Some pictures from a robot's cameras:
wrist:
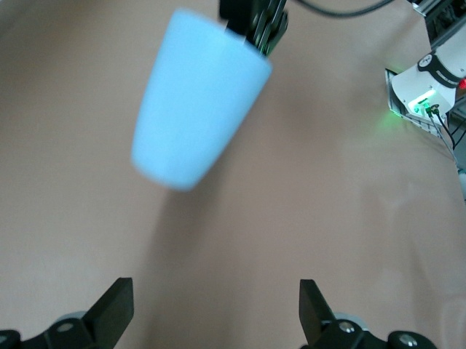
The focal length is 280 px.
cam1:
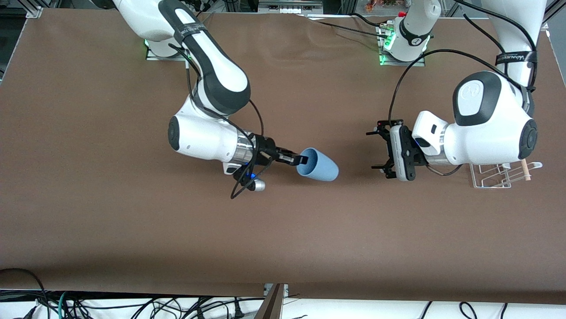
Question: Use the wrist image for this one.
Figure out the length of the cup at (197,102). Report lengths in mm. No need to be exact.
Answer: 138 mm

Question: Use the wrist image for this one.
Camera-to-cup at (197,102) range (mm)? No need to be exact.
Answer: 227 mm

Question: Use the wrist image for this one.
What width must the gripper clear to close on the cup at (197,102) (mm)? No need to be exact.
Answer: 91 mm

